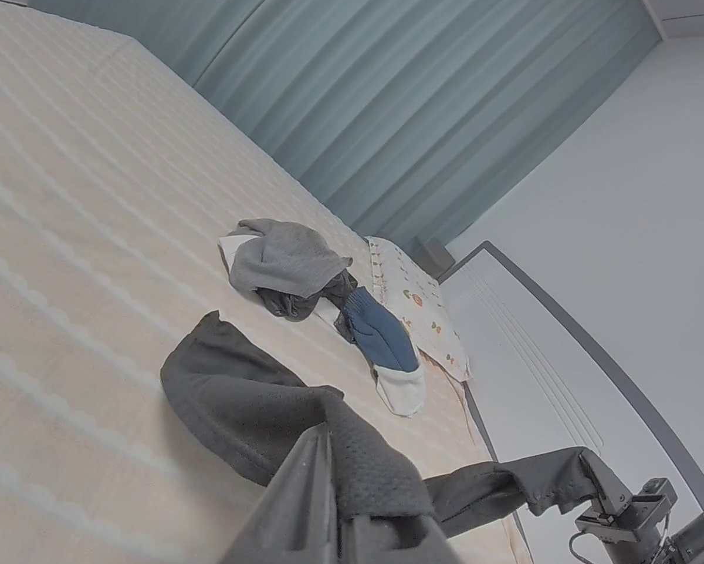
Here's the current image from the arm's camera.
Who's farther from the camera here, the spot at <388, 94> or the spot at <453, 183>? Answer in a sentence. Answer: Between the spot at <388, 94> and the spot at <453, 183>, the one lying at greater depth is the spot at <453, 183>.
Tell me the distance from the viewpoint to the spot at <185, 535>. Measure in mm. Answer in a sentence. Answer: The distance between the lens and the spot at <185, 535> is 192 mm.
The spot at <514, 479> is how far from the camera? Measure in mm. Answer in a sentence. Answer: From where the picture was taken, the spot at <514, 479> is about 220 mm away.
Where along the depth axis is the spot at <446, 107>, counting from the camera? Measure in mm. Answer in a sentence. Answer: Along the camera's viewing axis, the spot at <446, 107> is 1440 mm out.
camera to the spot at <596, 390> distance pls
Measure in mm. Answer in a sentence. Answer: The camera sees the spot at <596, 390> at a depth of 661 mm.
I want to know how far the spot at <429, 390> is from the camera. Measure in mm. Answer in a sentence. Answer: Looking through the camera, the spot at <429, 390> is about 811 mm away.
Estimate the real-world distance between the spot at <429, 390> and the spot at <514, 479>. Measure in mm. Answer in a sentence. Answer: Taking depth into account, the spot at <429, 390> and the spot at <514, 479> are 610 mm apart.
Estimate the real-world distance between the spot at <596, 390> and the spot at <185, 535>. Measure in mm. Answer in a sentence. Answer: Measured in 3D, the distance from the spot at <596, 390> to the spot at <185, 535> is 928 mm.
